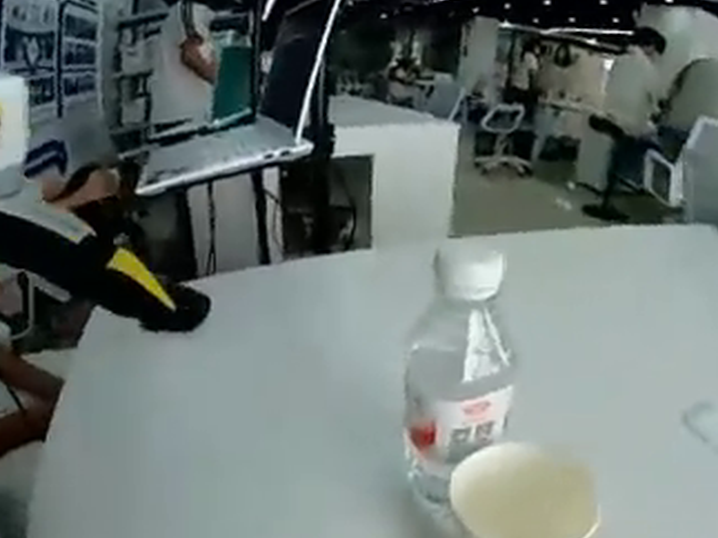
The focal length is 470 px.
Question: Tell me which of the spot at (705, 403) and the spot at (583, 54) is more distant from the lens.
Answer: the spot at (583, 54)

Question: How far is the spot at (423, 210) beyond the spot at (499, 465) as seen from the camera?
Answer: 1.98 m

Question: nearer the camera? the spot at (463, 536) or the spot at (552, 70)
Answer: the spot at (463, 536)

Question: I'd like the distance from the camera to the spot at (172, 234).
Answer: 2.17 m

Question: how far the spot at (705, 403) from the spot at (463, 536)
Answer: 0.32 m

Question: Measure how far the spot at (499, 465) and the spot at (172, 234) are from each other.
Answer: 2.21 m

